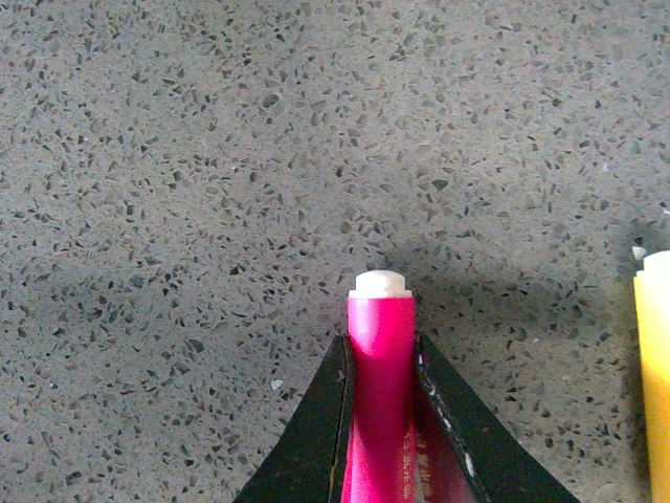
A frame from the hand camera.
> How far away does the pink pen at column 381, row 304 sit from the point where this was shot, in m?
The depth is 0.089m.
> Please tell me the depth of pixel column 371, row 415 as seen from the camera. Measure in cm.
8.8cm from the camera.
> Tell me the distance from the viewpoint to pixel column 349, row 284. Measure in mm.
Somewhere near 109mm.
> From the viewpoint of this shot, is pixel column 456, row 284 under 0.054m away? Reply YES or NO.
NO.
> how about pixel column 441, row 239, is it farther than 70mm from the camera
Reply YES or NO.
YES.
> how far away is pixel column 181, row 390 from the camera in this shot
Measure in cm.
I'd estimate 10.8cm.
